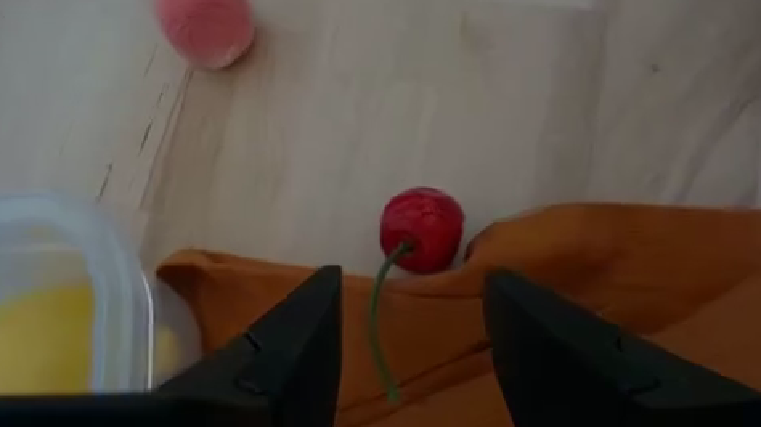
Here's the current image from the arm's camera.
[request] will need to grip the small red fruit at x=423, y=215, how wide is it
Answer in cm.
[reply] Maybe 2.2 cm.
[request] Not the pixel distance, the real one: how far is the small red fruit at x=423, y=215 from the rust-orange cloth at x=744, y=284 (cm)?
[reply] I get 8.3 cm.
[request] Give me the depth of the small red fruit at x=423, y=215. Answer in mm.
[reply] Approximately 141 mm.
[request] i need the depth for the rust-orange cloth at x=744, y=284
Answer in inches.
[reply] About 5.1 in from the camera.
